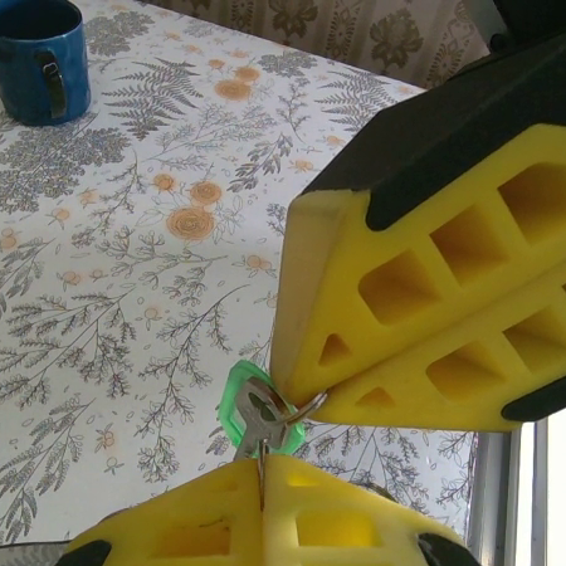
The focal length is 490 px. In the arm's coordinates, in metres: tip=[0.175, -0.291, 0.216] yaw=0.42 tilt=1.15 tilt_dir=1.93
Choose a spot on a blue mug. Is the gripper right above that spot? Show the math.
Blue mug: pixel (30, 53)
Where the gripper would land: below the image
Offset right in the image ≈ -0.173 m
Offset up in the image ≈ 0.381 m
Image right, in the arm's axes = (cos(yaw), sin(yaw)) = (cos(0.42), sin(0.42)) = (0.913, 0.408)
Image up, in the arm's axes = (-sin(yaw), cos(yaw)) = (-0.408, 0.913)
Move = offset right × image right + offset up × image up = -0.173 × (0.913, 0.408) + 0.381 × (-0.408, 0.913) = (-0.313, 0.277) m
New position = tip + move = (0.175, -0.291) + (-0.313, 0.277) = (-0.138, -0.014) m
Distance to move = √((-0.313)² + 0.277²) = 0.418 m
Lined up (within 0.02 m)? 0.418 ≥ 0.02, so no
